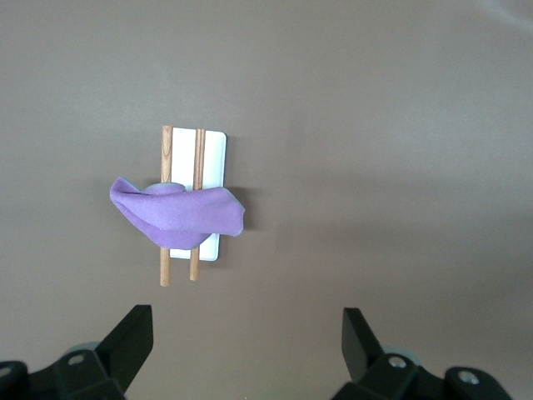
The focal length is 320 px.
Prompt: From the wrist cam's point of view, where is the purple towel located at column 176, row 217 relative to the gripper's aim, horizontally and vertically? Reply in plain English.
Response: 12.2 cm to the left and 1.7 cm up in the tool frame.

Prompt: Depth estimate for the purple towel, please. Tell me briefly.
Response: The purple towel sits about 46.1 cm away.

